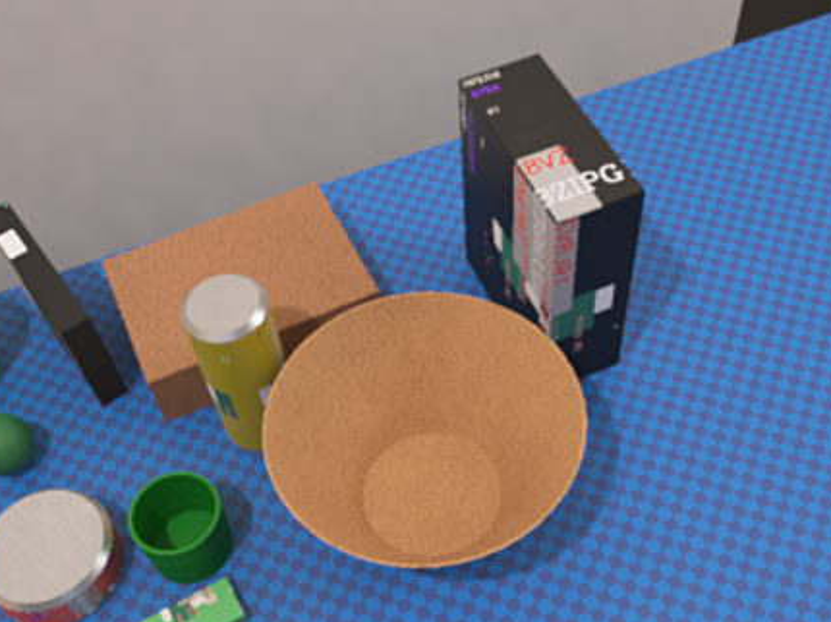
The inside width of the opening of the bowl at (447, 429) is 187 mm.
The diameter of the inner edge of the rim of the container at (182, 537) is 52 mm.
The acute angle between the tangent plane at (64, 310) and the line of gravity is 90°.
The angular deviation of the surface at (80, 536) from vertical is 90°.
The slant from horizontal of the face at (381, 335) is 63°.
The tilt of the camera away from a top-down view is 38°.
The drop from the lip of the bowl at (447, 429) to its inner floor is 92 mm.
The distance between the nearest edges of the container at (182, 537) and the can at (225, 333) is 46 mm.
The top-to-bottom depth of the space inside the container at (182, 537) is 46 mm.
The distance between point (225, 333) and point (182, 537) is 156 mm.
